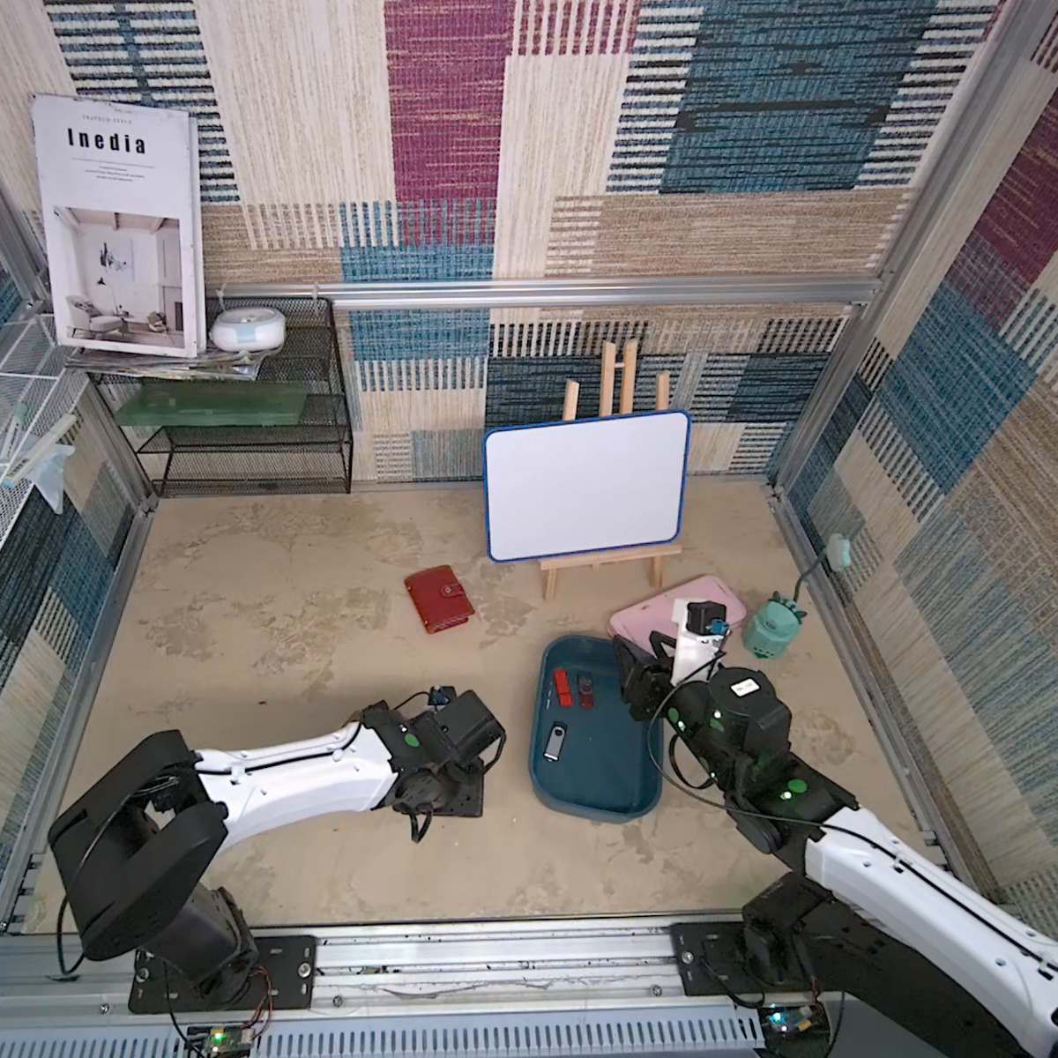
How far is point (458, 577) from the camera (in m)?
1.099
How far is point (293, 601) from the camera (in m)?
1.080
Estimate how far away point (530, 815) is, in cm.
85.8
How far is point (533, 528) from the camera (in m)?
0.990
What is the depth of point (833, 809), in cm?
57.5
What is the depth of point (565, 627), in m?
1.039
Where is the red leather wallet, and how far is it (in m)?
(443, 606), 1.058 m
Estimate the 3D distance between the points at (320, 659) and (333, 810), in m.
0.464
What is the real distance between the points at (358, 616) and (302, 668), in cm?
12.0
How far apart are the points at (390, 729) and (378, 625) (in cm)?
42.7
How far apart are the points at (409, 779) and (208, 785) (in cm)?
20.1
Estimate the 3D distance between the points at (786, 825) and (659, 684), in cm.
17.5
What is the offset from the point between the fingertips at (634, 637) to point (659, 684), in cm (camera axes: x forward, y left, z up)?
-10.1, 0.2, -3.7
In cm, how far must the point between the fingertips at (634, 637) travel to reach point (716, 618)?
14.3
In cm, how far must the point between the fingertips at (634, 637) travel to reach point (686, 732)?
14.9
